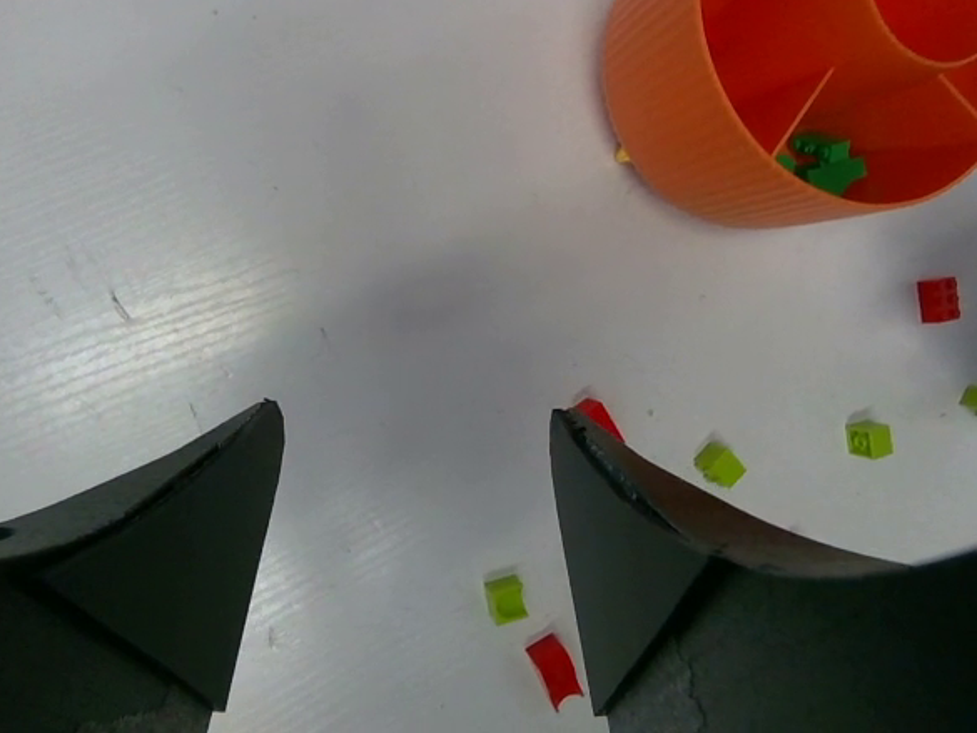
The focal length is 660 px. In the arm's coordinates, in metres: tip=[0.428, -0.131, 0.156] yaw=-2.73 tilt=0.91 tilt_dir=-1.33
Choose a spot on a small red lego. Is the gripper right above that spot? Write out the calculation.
Small red lego: at (937, 294)
Going straight down, the gripper lands at: (359, 381)
Offset right in the picture ≈ 0.312 m
Offset up in the picture ≈ 0.047 m
Picture right, in the arm's axes = (cos(yaw), sin(yaw)) = (cos(-2.73), sin(-2.73)) = (-0.916, -0.400)
Picture up, in the arm's axes = (-sin(yaw), cos(yaw)) = (0.400, -0.916)
Move = offset right × picture right + offset up × picture up = 0.312 × (-0.916, -0.400) + 0.047 × (0.400, -0.916) = (-0.267, -0.168) m
New position = tip + move = (0.428, -0.131) + (-0.267, -0.168) = (0.161, -0.299) m
Distance to move = √((-0.267)² + (-0.168)²) = 0.315 m
Lined up (within 0.02 m)? 0.315 ≥ 0.02, so no
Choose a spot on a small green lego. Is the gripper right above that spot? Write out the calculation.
Small green lego: at (718, 465)
Going straight down, the gripper lands at: (359, 381)
Offset right in the picture ≈ 0.175 m
Offset up in the picture ≈ -0.040 m
Picture right, in the arm's axes = (cos(yaw), sin(yaw)) = (cos(-2.73), sin(-2.73)) = (-0.916, -0.400)
Picture up, in the arm's axes = (-sin(yaw), cos(yaw)) = (0.400, -0.916)
Move = offset right × picture right + offset up × picture up = 0.175 × (-0.916, -0.400) + (-0.040) × (0.400, -0.916) = (-0.176, -0.033) m
New position = tip + move = (0.428, -0.131) + (-0.176, -0.033) = (0.252, -0.164) m
Distance to move = √((-0.176)² + (-0.033)²) = 0.179 m
Lined up (within 0.02 m)? 0.179 ≥ 0.02, so no
